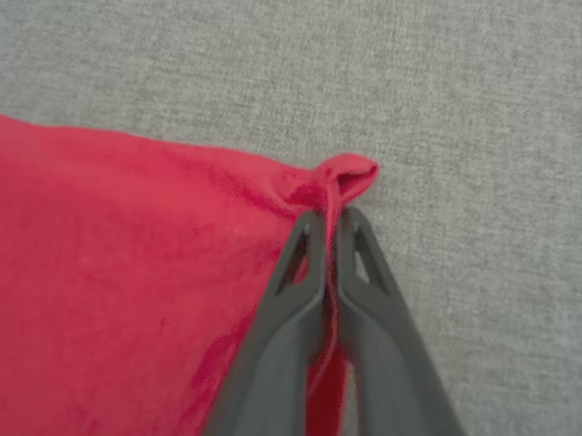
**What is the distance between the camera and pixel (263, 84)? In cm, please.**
About 12.6 centimetres.

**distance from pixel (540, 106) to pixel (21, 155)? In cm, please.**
About 13.1 centimetres.

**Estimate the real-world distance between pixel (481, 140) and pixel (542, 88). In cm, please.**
About 2.6 centimetres.

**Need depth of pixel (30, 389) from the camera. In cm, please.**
About 9.7 centimetres.

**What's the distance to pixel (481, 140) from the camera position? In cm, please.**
About 11.9 centimetres.

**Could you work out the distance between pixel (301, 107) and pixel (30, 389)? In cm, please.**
About 8.6 centimetres.

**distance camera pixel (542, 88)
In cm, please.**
About 12.5 centimetres.

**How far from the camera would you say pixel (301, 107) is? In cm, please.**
About 12.3 centimetres.

